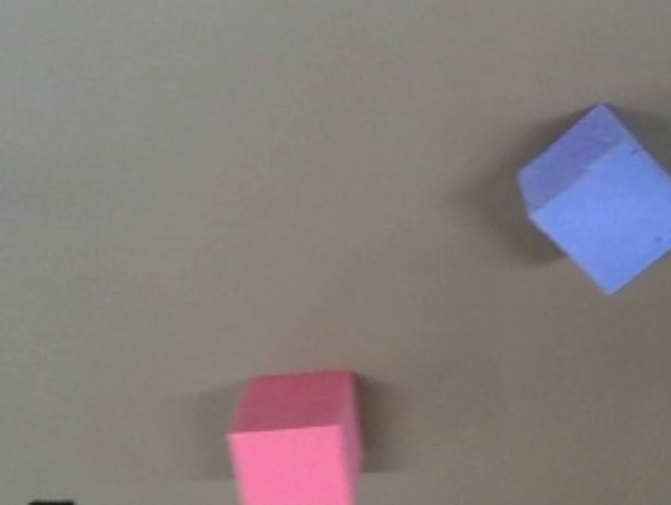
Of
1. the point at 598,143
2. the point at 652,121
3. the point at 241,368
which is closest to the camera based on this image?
the point at 598,143

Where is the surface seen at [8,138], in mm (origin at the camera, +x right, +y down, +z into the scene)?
(-176, -62, 527)

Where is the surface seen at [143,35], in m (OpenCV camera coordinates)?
(-0.099, -0.113, 0.498)

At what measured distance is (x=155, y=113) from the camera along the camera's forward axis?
51.5cm

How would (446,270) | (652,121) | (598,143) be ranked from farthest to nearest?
(446,270)
(652,121)
(598,143)

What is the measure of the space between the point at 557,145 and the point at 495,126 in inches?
1.35

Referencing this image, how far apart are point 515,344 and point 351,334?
96 millimetres

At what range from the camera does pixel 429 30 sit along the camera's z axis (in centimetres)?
48.4

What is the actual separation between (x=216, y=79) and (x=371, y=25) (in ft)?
0.284

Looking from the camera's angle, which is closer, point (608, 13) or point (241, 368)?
point (608, 13)

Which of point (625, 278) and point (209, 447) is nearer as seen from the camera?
point (625, 278)

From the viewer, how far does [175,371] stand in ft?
1.894

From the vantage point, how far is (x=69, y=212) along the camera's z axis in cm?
54.2

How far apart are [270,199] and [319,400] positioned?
11.7 cm

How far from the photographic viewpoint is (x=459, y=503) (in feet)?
1.964

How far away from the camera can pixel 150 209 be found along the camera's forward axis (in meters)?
0.537

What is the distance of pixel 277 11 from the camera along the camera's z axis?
1.596 feet

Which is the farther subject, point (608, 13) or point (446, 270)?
point (446, 270)

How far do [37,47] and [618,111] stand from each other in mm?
308

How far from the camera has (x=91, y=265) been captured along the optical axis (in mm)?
554

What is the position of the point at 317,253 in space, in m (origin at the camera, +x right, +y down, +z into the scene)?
(-0.009, 0.000, 0.540)

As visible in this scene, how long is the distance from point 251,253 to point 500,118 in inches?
6.26

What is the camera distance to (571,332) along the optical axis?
1.791ft
